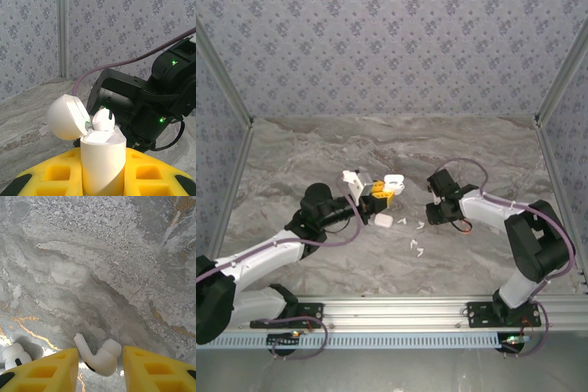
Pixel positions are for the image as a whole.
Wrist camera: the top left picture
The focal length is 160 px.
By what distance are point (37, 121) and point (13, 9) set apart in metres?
0.401

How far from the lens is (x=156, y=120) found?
225 millimetres

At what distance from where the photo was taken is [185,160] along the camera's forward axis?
16.22 inches

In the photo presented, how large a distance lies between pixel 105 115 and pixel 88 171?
0.135 feet

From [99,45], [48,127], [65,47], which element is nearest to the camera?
[48,127]

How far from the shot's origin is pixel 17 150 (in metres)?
0.399

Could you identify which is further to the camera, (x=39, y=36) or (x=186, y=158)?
(x=39, y=36)

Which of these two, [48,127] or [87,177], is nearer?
[87,177]

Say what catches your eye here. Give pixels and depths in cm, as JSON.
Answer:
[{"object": "upright charging case", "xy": [102, 163], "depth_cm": 6.6}]

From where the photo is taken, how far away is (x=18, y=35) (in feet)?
1.975

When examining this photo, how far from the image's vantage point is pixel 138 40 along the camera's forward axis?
0.658 m

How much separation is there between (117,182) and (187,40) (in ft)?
0.718

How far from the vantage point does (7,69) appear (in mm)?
597

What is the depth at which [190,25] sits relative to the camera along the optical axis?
0.560 meters

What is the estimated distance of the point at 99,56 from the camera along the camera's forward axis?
2.516 ft

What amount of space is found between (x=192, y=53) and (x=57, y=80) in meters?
0.680

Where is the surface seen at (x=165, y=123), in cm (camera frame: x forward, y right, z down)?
(22.9, 9.7, 3.7)

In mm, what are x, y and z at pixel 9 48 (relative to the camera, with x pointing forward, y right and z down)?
(582, -322, -182)
